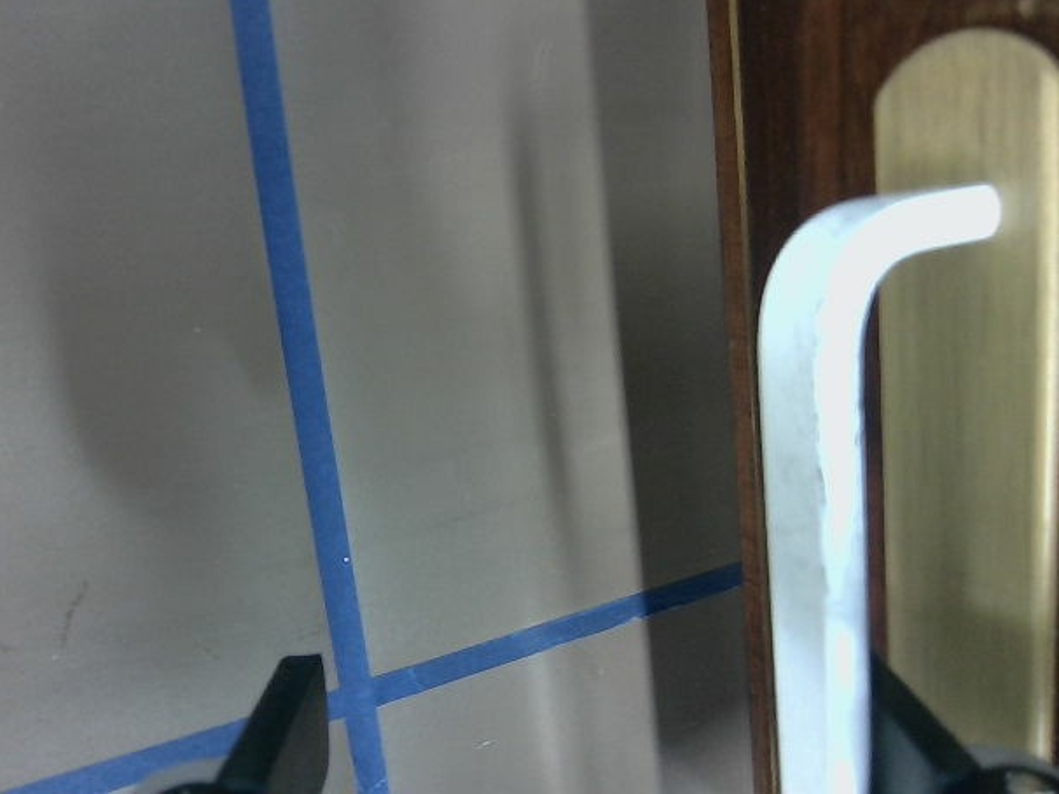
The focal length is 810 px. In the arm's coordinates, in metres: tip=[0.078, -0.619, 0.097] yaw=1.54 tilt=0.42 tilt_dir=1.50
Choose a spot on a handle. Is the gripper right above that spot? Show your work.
Handle: pixel (815, 478)
Where the gripper would land: (415, 528)
Offset right in the picture ≈ 0.018 m
Offset up in the picture ≈ 0.047 m
Picture right, in the arm's axes = (cos(yaw), sin(yaw)) = (cos(1.54), sin(1.54)) = (0.031, 1.000)
Picture up, in the arm's axes = (-sin(yaw), cos(yaw)) = (-1.000, 0.031)
Move = offset right × picture right + offset up × picture up = 0.018 × (0.031, 1.000) + 0.047 × (-1.000, 0.031) = (-0.046, 0.019) m
Goal = tip + move = (0.078, -0.619) + (-0.046, 0.019) = (0.032, -0.600) m
Distance to move = √((-0.046)² + 0.019²) = 0.050 m
Lined up (within 0.02 m)? 0.050 ≥ 0.02, so no
